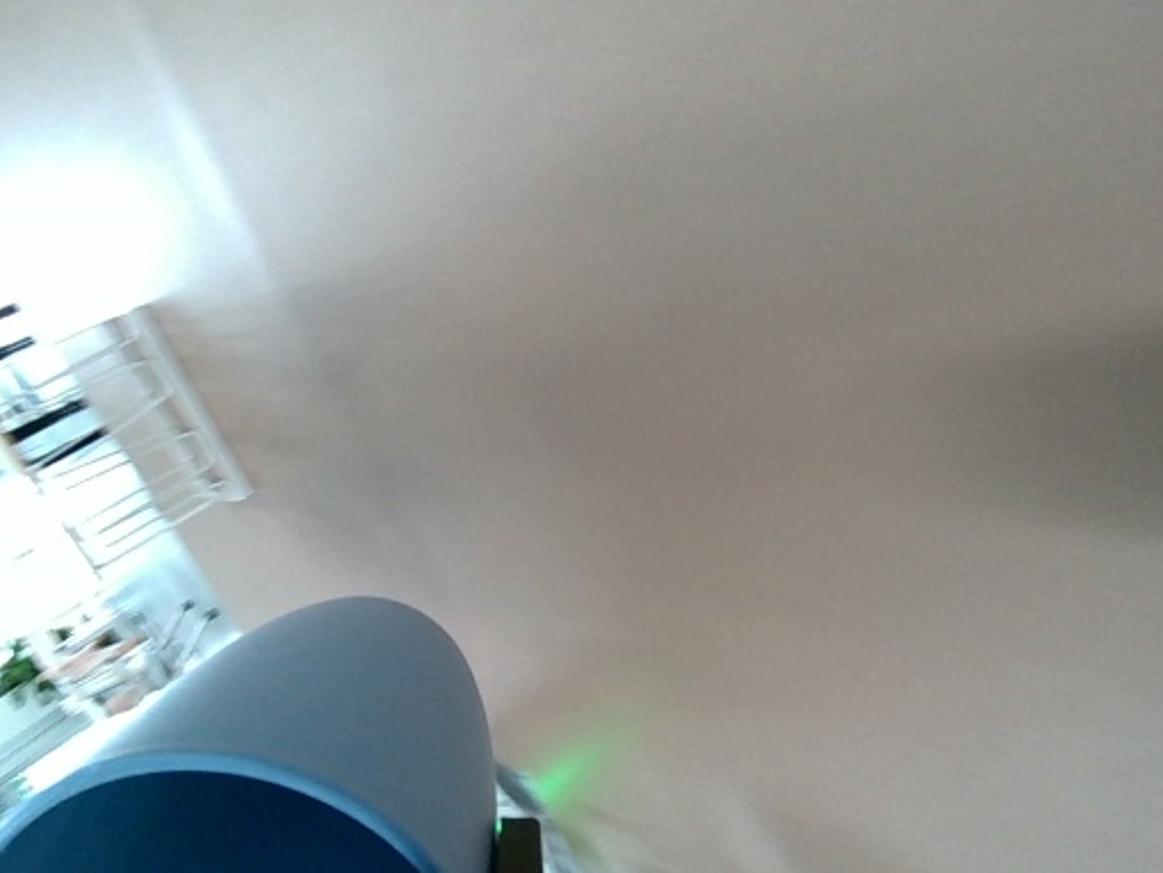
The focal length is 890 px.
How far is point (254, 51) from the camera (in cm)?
51.9
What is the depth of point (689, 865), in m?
0.765
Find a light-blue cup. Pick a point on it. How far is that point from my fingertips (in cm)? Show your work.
Where the fingertips would meet: pixel (497, 869), depth ≈ 16.4 cm
Light-blue cup: pixel (308, 773), depth ≈ 11.4 cm
Ahead = object depth − fingertip depth = 11.4 − 16.4 = -5.0 cm
Right of the fingertips ≈ -2.1 cm
Down from the fingertips ≈ -3.0 cm
Straight-line distance = √(ahead² + right² + down²) = √((-5.0)² + (-2.1)² + (-3.0)²) = 6.2 cm
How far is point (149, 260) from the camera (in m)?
0.815
